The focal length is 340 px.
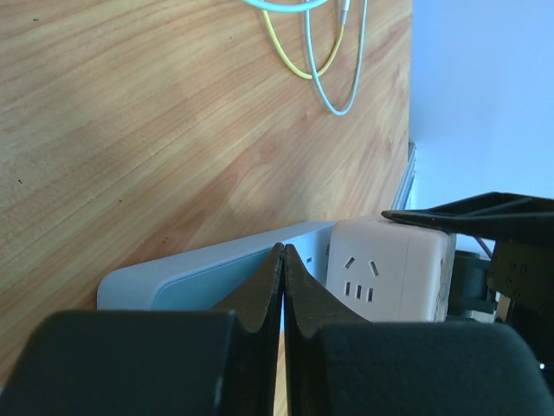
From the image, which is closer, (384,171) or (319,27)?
(319,27)

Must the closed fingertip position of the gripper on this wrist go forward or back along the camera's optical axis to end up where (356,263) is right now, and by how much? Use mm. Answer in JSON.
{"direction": "forward", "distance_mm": 26}

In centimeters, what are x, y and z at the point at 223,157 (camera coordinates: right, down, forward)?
(-2.7, -2.4, 15.4)

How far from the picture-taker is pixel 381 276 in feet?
0.551

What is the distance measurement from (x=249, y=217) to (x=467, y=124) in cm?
61.8

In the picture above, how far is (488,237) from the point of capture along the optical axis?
164mm

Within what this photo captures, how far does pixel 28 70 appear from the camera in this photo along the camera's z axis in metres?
0.082

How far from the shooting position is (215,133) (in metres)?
0.146

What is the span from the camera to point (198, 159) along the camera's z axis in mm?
139

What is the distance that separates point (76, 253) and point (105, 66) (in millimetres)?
56

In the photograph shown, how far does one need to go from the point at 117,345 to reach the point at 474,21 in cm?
67.8

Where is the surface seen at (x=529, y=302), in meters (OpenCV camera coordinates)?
(0.136, 0.051, 0.184)

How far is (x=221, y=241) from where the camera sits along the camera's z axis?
16.0cm

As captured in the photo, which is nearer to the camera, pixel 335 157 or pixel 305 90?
pixel 305 90

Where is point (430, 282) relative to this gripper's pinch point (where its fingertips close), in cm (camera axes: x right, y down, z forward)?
(7.0, 1.3, 0.8)

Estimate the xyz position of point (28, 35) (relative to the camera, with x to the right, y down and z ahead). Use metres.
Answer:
(-0.062, -0.043, 0.081)

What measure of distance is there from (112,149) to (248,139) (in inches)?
2.98

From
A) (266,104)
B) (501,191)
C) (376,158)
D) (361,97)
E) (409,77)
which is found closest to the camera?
(266,104)

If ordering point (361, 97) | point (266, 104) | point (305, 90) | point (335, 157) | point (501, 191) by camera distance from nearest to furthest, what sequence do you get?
point (266, 104) → point (305, 90) → point (335, 157) → point (361, 97) → point (501, 191)

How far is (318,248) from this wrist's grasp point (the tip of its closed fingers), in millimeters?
41

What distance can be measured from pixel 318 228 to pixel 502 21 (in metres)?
0.556

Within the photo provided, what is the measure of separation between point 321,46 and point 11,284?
221 mm

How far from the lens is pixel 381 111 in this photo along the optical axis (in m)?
0.410

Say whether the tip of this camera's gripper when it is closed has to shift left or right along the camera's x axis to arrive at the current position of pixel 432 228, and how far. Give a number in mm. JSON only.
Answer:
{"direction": "right", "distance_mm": 80}

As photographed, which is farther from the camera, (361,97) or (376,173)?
(376,173)

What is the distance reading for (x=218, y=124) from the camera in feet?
0.485

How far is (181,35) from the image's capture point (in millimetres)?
123
